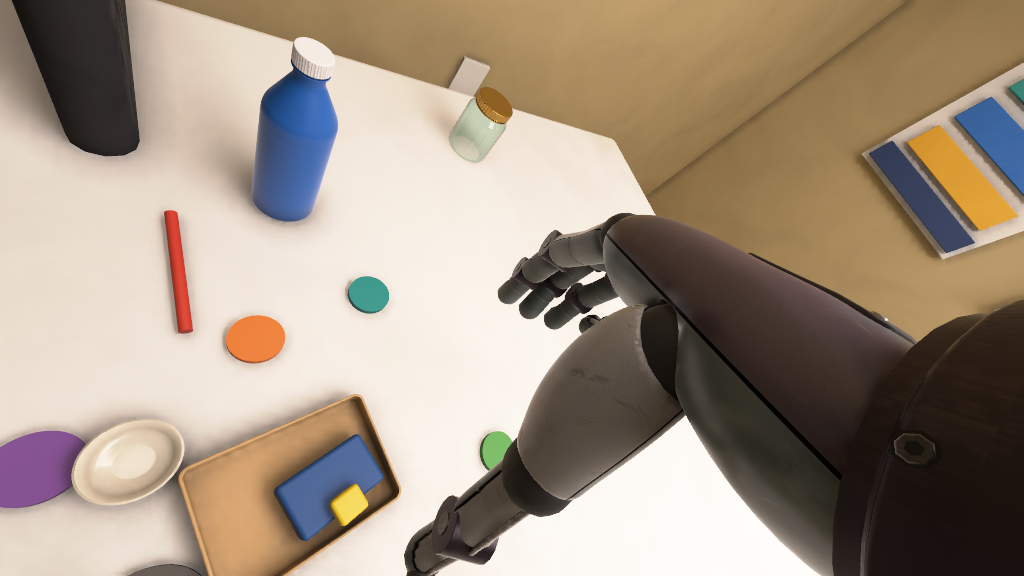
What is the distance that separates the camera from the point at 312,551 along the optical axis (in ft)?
1.204

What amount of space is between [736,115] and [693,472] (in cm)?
210.5

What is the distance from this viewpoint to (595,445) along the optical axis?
85 mm

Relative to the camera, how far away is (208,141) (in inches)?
19.59

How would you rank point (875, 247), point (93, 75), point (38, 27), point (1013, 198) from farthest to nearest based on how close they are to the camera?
point (875, 247), point (1013, 198), point (93, 75), point (38, 27)

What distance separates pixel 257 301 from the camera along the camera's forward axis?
1.464 feet

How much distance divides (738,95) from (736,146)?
421 millimetres

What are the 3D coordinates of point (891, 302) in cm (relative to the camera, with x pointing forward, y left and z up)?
(181.6, -188.3, -7.2)

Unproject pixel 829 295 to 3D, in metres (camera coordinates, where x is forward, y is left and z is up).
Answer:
(0.071, -0.061, -0.001)

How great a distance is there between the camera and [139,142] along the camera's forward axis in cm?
44.9

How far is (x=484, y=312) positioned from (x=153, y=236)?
43.5 cm

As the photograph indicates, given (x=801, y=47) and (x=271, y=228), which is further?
(x=801, y=47)

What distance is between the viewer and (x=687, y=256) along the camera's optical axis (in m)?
0.086

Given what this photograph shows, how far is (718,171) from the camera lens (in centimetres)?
233.4

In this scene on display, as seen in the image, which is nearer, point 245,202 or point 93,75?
point 93,75

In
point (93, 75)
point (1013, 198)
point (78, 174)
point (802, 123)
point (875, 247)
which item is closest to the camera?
point (93, 75)

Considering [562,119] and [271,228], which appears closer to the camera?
[271,228]

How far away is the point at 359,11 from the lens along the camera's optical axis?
35.53 inches

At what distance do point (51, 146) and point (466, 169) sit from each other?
56.8 cm

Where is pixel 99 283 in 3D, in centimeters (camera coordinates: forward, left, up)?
(37.2, 41.9, 0.5)

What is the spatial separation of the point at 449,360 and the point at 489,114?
47.5 cm

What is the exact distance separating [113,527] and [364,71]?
0.770m

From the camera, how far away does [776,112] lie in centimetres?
208.3
